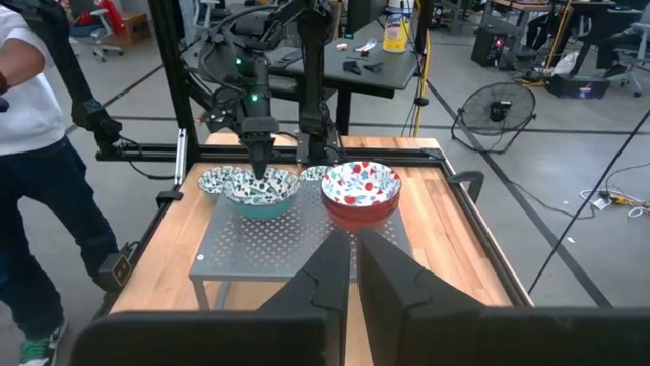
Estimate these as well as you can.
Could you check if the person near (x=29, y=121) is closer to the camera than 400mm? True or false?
False
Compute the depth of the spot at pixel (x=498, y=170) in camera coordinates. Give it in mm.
Approx. 2565mm
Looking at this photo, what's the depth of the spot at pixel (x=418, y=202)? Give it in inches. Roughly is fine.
Approx. 33in
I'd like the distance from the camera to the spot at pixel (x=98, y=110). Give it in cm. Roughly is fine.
Approx. 86cm
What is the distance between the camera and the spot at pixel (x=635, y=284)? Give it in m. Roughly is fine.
Approx. 1.72m
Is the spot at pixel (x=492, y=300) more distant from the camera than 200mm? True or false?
True
